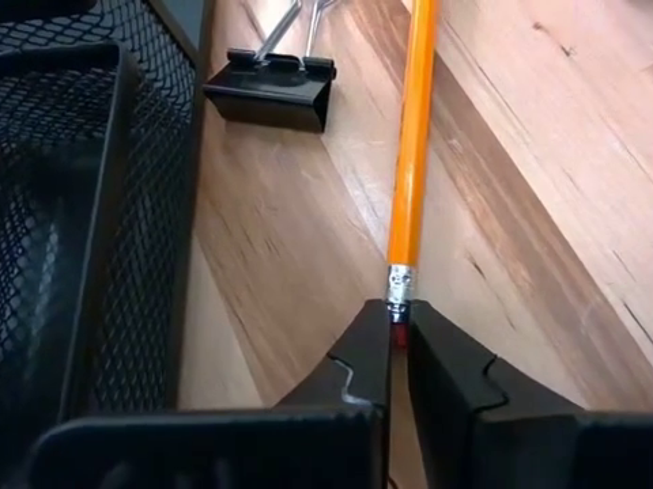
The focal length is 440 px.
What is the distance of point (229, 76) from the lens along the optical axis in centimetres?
12.1

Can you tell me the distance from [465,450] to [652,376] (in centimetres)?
6.0

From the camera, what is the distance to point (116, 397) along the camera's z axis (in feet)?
0.338

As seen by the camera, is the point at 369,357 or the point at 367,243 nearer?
the point at 369,357

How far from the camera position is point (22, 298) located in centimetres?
12.1

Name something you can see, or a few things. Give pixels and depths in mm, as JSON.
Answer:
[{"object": "organizer", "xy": [55, 231], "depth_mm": 124}, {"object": "black binder clip", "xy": [272, 98], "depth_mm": 115}, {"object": "orange pencil", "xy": [410, 151], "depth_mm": 106}]

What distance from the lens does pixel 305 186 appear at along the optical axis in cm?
11.8

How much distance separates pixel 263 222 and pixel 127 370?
0.154 ft

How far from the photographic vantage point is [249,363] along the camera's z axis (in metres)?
0.108

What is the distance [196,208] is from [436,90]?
7.2 centimetres

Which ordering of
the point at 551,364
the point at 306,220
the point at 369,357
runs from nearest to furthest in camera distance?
the point at 369,357, the point at 551,364, the point at 306,220

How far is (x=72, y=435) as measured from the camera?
0.036 metres

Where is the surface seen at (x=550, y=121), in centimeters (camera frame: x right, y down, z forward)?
(5.9, -3.3, 11.1)

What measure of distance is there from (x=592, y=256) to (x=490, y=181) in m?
0.031

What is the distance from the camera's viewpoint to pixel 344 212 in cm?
11.4

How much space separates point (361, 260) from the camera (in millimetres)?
110

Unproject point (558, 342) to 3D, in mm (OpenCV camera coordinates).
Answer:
(54, 23, 96)
